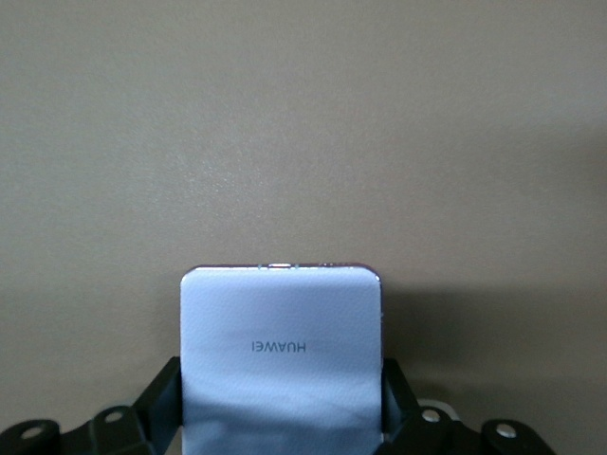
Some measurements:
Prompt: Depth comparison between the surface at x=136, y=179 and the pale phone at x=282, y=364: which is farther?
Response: The surface at x=136, y=179

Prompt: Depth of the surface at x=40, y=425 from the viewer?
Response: 0.102 m

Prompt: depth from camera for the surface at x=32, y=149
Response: 0.162 m

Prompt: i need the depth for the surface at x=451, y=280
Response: 0.160 m

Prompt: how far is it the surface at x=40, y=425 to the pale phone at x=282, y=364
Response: 0.072 m

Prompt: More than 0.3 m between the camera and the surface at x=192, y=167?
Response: No

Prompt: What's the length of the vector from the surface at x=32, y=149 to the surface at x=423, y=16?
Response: 0.184 m

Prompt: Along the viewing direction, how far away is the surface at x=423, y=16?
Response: 0.162 m

